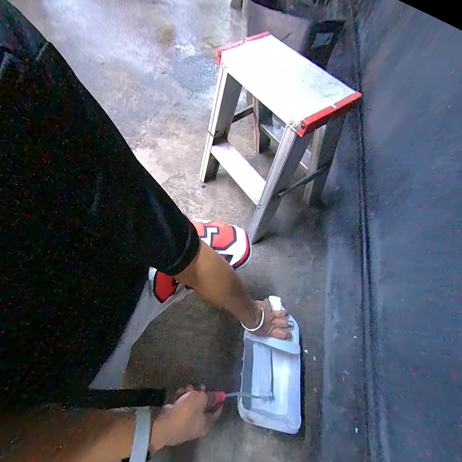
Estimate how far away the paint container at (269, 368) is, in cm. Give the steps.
Edge pixels: (290, 315), (289, 434)
Actual size ≈ 31.6 cm
Apparent size = sqrt((290 - 289)^2 + (434 - 315)^2) = 119 px
Focal length ≈ 200 px
Depth = focal length * actual size / apparent size = 200 * 31.6 / 119 = 53.1 cm
